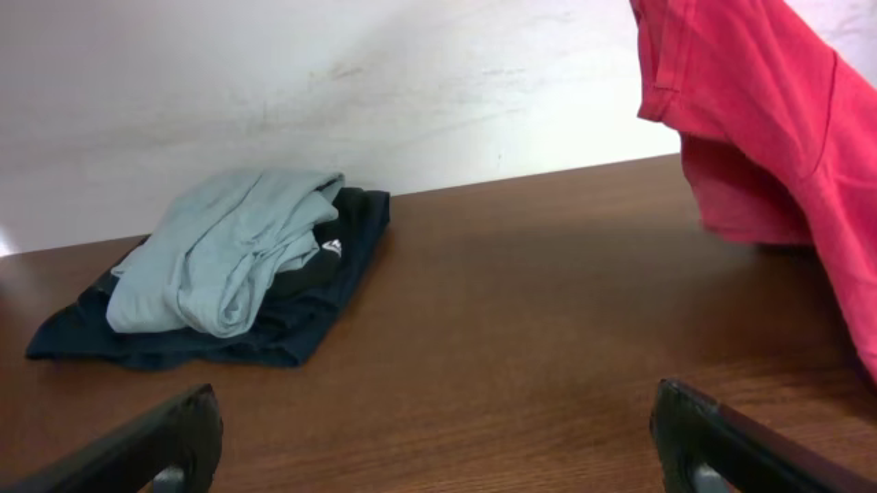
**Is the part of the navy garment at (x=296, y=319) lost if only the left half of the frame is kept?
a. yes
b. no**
b.

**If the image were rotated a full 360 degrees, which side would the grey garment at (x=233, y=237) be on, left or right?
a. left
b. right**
a.

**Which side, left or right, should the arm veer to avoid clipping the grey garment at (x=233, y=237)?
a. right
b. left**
a.

